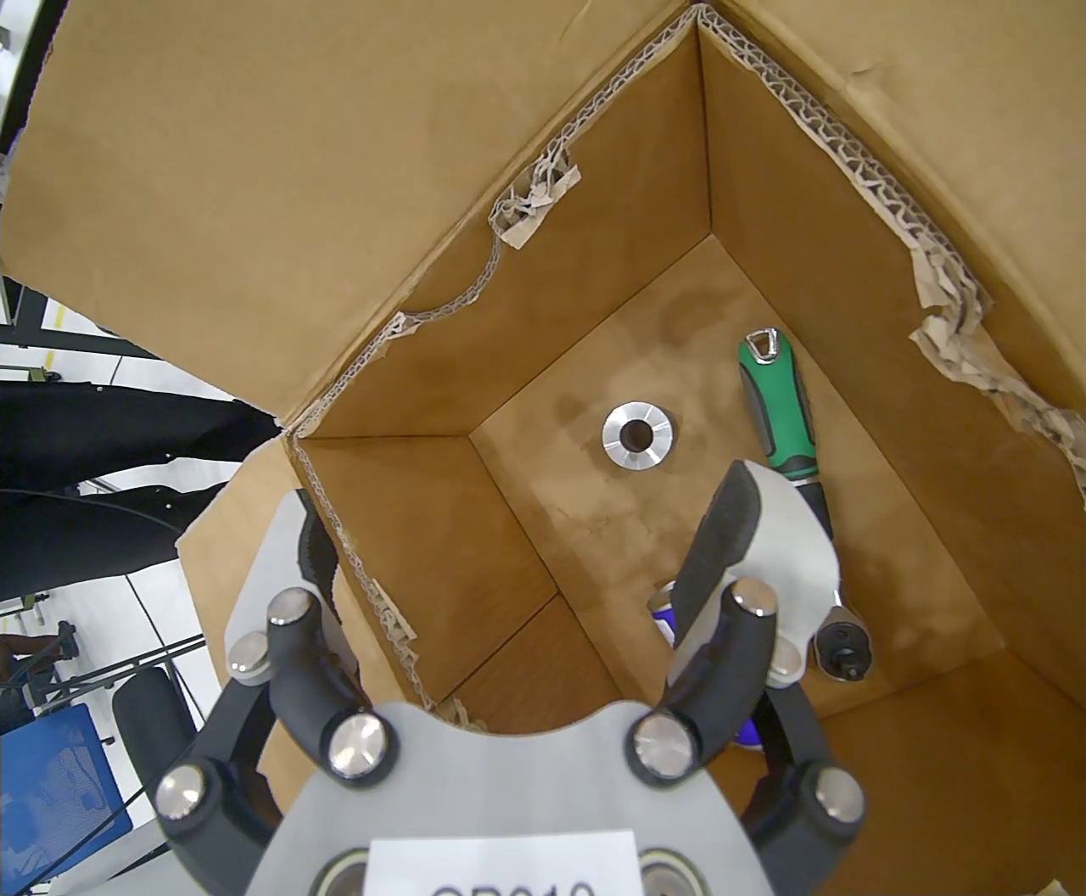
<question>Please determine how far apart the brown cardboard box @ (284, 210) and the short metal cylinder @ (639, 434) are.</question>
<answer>192mm.</answer>
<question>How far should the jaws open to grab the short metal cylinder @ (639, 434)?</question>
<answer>39mm.</answer>
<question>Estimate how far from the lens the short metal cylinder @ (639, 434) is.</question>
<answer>234mm.</answer>
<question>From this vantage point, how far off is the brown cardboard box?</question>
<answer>135mm.</answer>
